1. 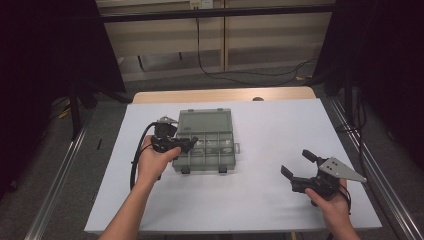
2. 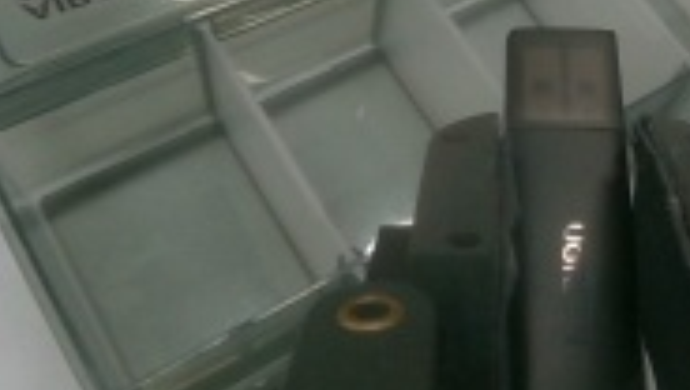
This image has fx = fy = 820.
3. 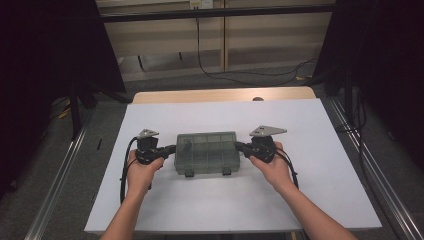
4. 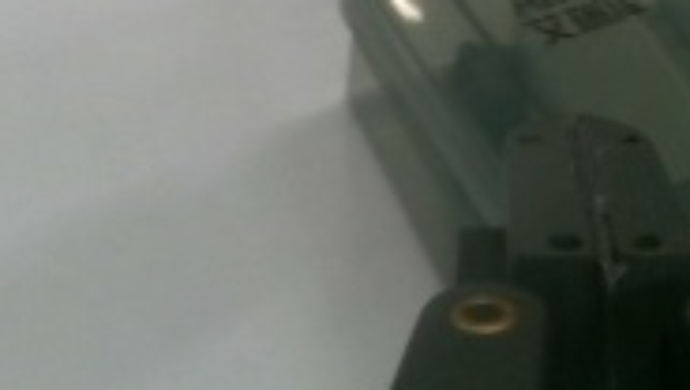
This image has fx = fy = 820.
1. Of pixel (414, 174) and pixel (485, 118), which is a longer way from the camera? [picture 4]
Pixel (414, 174).
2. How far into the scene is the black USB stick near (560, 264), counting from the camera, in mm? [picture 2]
92 mm.
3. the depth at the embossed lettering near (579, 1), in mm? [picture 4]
154 mm.
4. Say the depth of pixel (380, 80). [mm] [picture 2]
225 mm.
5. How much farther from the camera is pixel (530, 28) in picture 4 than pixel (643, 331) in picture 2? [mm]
61 mm.
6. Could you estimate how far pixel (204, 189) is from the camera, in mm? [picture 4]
176 mm.
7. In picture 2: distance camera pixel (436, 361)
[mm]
66 mm.
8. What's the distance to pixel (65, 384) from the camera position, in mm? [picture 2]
192 mm.
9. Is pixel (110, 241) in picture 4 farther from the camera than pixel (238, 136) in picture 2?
Nope.
